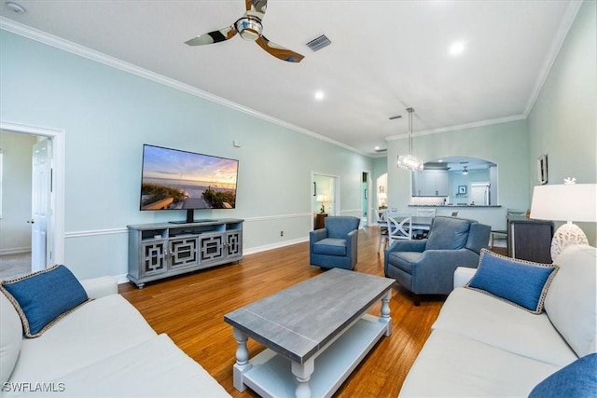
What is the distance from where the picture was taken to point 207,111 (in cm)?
444

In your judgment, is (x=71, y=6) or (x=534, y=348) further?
(x=71, y=6)

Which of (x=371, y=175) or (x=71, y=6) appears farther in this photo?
(x=371, y=175)

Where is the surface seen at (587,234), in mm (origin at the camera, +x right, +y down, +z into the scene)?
(2921, 359, 2537)

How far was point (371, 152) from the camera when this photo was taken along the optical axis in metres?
9.48

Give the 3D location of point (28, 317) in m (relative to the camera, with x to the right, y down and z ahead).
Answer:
(-1.45, 0.64, 1.35)

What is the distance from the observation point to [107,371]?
1.08m

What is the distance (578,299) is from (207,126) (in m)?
4.76

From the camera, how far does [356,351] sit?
5.93 ft

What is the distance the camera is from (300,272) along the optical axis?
3.96 metres

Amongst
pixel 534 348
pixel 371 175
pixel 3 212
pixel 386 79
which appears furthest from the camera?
pixel 371 175

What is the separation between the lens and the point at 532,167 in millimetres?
5000

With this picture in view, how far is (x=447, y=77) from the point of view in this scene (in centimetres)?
375

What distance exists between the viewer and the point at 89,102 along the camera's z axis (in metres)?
3.21

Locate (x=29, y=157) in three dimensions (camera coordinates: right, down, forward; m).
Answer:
(-5.90, -0.92, 5.50)

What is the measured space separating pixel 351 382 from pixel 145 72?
14.6 ft

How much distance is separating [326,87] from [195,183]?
2.65m

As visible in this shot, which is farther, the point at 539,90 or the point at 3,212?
the point at 3,212

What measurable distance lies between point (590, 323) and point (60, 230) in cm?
461

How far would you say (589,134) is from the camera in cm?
220

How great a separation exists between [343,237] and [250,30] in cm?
329

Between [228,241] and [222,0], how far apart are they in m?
3.27

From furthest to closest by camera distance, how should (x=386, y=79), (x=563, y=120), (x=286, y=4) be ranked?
(x=386, y=79) → (x=563, y=120) → (x=286, y=4)
